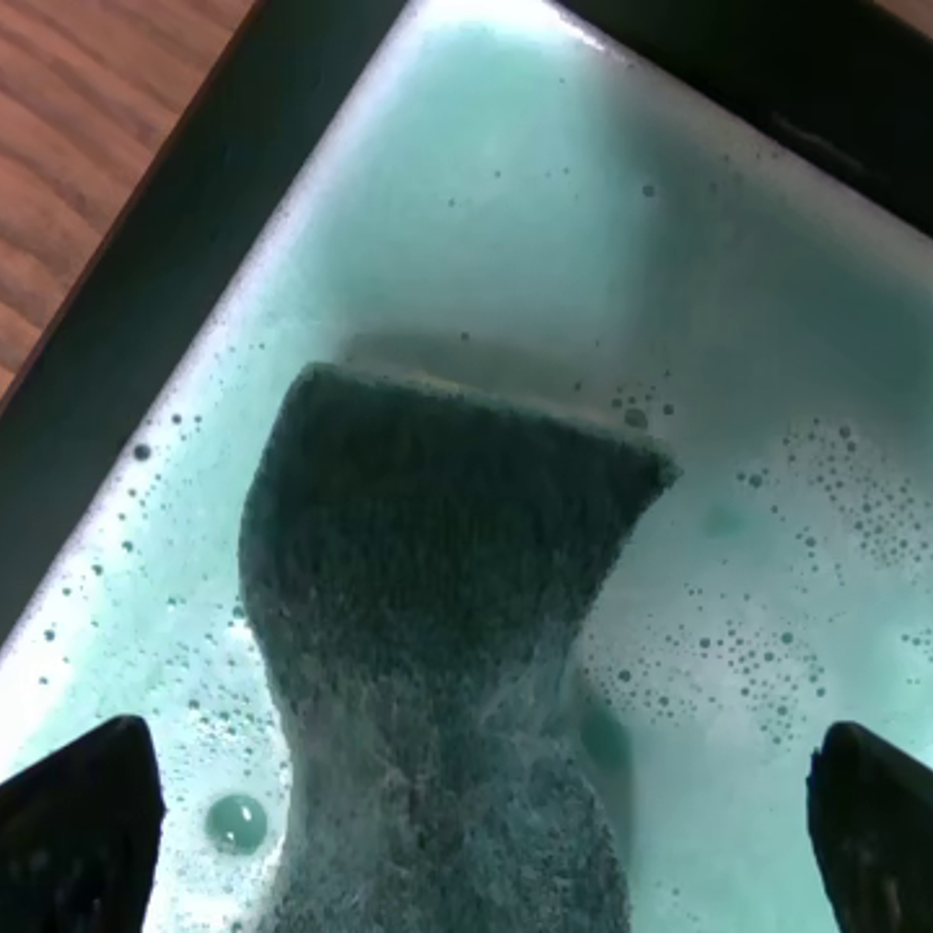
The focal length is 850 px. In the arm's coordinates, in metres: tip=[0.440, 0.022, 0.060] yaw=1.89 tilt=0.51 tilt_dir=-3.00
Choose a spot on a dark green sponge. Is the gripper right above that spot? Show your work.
Dark green sponge: pixel (426, 646)
Going straight down, the gripper lands at: (460, 707)
Error right in the picture ≈ -0.004 m
Error up in the picture ≈ 0.009 m
Picture right, in the arm's axes = (cos(yaw), sin(yaw)) = (cos(1.89), sin(1.89)) = (-0.314, 0.949)
Picture up, in the arm's axes = (-sin(yaw), cos(yaw)) = (-0.949, -0.314)
Move = error right * picture right + error up * picture up = -0.004 * (-0.314, 0.949) + 0.009 * (-0.949, -0.314) = (-0.007, -0.007) m
Target = tip + move = (0.440, 0.022) + (-0.007, -0.007) = (0.433, 0.015) m
Distance to move = sqrt((-0.007)^2 + (-0.007)^2) = 0.010 m
Lined up (within 0.02 m)? 0.010 < 0.02, so yes
